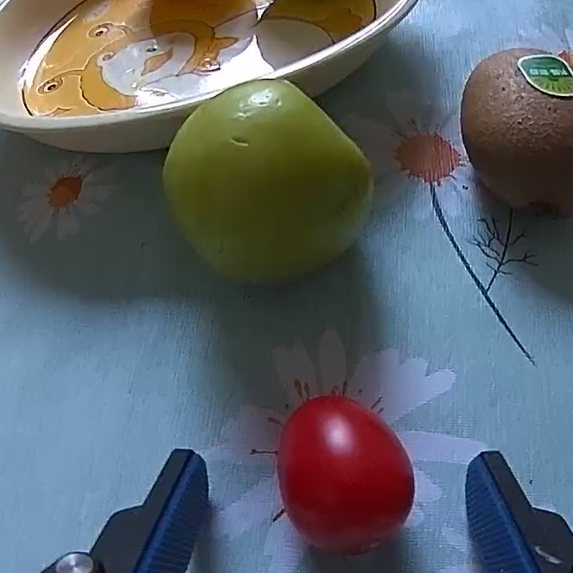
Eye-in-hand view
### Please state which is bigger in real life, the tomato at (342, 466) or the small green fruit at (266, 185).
small green fruit

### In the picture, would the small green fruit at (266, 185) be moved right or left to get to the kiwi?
right

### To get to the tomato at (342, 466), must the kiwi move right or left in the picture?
left

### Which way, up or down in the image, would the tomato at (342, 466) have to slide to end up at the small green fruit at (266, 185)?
up

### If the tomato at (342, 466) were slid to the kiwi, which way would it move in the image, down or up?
up

